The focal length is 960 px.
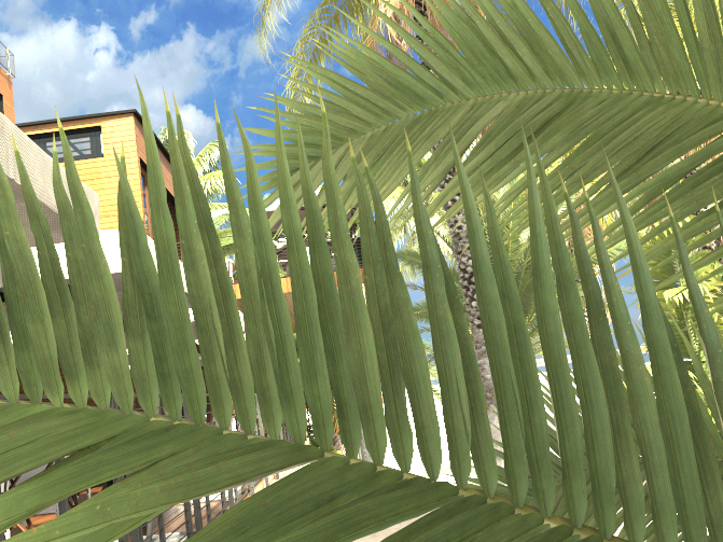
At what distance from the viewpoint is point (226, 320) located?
681mm

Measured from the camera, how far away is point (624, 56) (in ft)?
4.72

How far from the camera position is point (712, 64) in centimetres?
135

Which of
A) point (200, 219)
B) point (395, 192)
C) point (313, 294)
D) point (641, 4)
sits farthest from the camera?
point (395, 192)

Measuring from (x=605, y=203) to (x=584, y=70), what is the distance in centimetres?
26

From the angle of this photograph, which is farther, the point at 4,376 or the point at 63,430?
the point at 4,376

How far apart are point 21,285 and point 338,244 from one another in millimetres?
241

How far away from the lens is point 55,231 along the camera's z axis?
4164 millimetres

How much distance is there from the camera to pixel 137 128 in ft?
64.4

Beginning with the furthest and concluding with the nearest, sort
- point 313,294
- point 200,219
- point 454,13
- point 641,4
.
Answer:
point 454,13 → point 641,4 → point 200,219 → point 313,294

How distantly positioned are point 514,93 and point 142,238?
1003mm

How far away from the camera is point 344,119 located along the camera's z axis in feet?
6.29

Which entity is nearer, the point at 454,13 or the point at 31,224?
the point at 31,224

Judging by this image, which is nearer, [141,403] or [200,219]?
[141,403]

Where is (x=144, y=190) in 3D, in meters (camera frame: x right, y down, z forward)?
(-4.72, -1.76, 20.56)

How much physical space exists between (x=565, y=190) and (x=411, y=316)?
0.20 metres

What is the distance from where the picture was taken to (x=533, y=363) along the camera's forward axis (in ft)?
2.10

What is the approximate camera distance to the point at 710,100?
4.43 feet

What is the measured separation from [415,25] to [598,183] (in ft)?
1.71

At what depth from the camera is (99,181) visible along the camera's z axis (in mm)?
19156

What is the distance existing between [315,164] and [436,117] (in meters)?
0.38

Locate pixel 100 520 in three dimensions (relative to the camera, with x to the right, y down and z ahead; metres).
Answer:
(-0.13, 0.13, 0.48)

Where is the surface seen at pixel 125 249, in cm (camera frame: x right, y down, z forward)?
(-19, -2, 76)
